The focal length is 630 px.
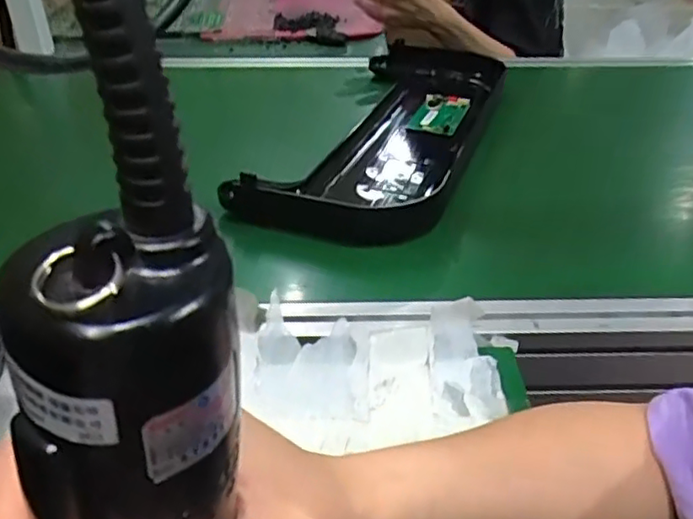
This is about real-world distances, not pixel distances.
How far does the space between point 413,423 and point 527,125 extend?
69.3 cm

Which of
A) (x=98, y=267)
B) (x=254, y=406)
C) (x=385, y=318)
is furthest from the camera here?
(x=385, y=318)

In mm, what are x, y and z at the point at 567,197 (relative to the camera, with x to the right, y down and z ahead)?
(370, -104, 1051)

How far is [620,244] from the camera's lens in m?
1.068

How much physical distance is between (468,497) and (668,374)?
328 mm

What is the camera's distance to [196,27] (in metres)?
1.102

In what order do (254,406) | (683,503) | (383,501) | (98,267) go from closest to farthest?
(98,267), (383,501), (683,503), (254,406)

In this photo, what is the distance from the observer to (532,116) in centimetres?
95.3

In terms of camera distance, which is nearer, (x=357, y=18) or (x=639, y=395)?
(x=639, y=395)

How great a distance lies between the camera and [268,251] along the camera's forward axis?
0.585 metres

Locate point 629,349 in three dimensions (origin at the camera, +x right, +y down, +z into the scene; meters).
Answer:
(0.217, 0.069, 0.481)

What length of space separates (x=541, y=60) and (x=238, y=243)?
624 mm

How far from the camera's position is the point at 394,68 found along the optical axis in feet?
3.045

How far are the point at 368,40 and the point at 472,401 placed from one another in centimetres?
83.5

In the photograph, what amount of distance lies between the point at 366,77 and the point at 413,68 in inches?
2.80

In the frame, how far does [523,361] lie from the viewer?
490 millimetres

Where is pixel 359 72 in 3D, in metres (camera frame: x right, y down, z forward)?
(0.019, -0.279, 0.940)

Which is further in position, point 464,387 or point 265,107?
point 265,107

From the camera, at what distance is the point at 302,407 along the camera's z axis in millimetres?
402

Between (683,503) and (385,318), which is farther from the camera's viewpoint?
(385,318)

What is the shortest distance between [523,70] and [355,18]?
33.4 cm

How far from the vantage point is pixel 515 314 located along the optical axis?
48.5 centimetres

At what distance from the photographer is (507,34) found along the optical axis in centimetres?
129.4
